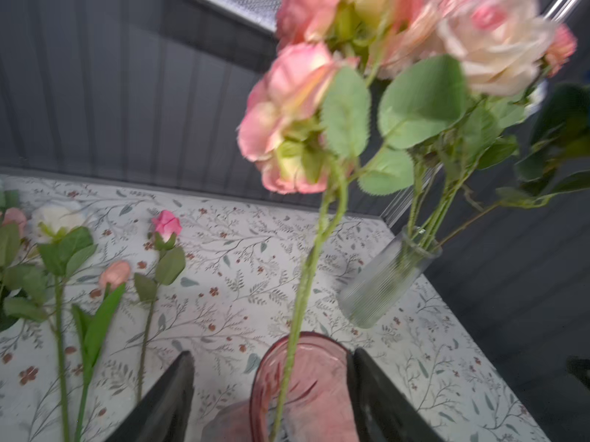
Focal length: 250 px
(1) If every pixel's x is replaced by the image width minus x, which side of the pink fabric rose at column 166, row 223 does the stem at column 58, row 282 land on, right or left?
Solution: right
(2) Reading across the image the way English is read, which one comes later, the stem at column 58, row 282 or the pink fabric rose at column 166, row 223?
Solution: the pink fabric rose
